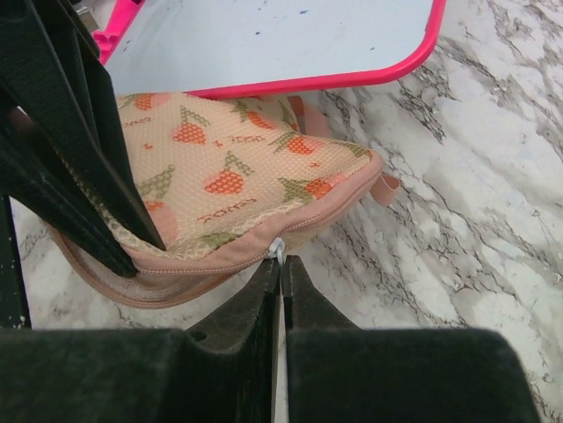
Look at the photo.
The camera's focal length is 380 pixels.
**farther from camera: the point at (x=391, y=66) than the point at (x=40, y=84)?**
yes

**Estimate, in the real 3D scene, the distance from the point at (x=395, y=204) to the point at (x=391, y=66). A rough figure will do. Don't use digits.**
one hundred sixty-four millimetres

**Would you say the point at (x=25, y=70) sits under 200 millimetres away from the camera?**
yes

**Work out how much farther the point at (x=395, y=204) lies from the camera than the point at (x=57, y=186) does. A rough figure will do. Don't use digits.**
two hundred twenty-one millimetres

**Which one is deeper in the image, the point at (x=545, y=276) or the point at (x=120, y=154)?**
the point at (x=545, y=276)

**Using depth, how far is the point at (x=545, y=276) from the point at (x=57, y=186)? A rough figure will do. Don't use digits.**
three hundred forty-seven millimetres

**Can you estimate how far the point at (x=120, y=154) is from the point at (x=25, y=70)? A rough figure will do. Don't use digits.**
forty-seven millimetres

